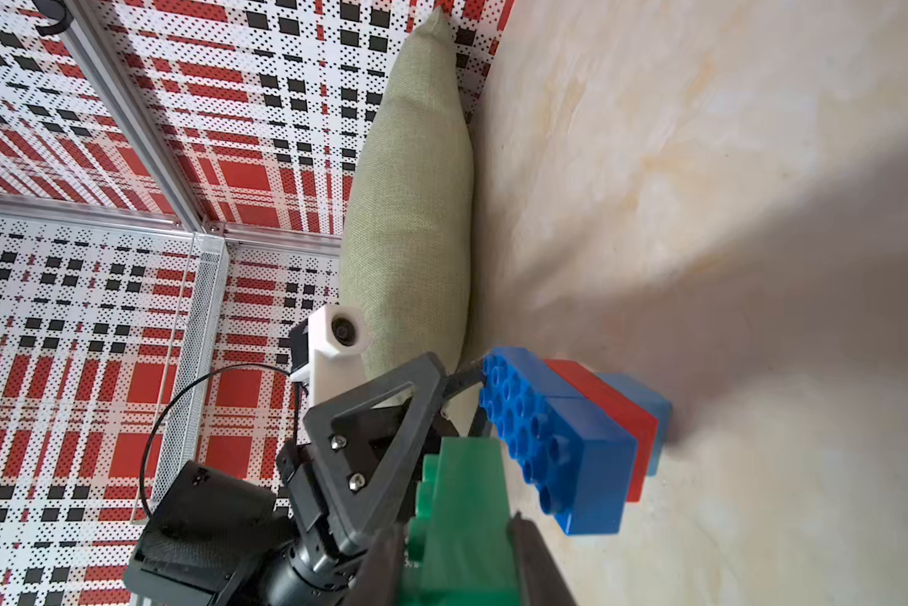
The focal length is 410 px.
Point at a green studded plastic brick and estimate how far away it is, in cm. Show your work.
Pixel: (458, 592)
Opposite edges: (413, 567), (514, 565)
Span in the image = √((514 − 413)² + (567 − 565)²) = 101 px
Actual span ≈ 1.9 cm
Distance = focal length × actual span ÷ span in the image = 410 × 1.9 ÷ 101 = 7.7 cm
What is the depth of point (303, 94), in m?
0.563
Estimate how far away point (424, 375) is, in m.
0.193
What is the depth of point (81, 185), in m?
0.719
